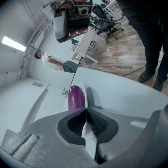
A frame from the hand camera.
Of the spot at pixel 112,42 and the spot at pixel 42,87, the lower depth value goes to the spot at pixel 112,42.
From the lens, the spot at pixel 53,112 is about 132.6 cm away.
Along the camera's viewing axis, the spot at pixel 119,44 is 84.6 cm out.
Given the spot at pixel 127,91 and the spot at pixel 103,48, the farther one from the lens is the spot at pixel 103,48.
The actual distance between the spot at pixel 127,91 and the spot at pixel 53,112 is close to 186.5 cm.
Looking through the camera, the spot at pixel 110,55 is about 105.0 cm away.
